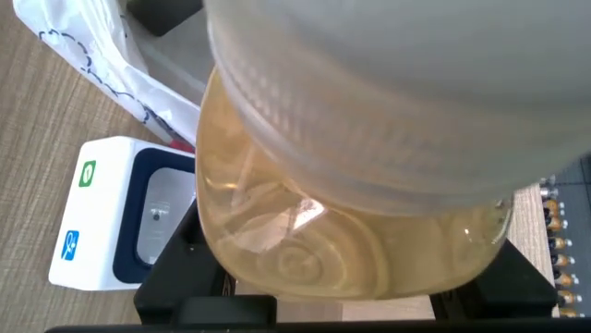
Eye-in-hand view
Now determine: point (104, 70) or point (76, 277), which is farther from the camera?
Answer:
Point (104, 70)
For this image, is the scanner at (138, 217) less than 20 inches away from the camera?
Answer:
Yes
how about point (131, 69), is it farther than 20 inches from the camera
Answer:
No
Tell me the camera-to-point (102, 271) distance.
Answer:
About 7.0 inches
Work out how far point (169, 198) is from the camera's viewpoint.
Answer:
About 8.5 inches
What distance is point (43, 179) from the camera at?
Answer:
About 8.0 inches
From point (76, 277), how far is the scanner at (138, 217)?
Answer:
About 1.9 inches
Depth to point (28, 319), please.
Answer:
About 7.6 inches
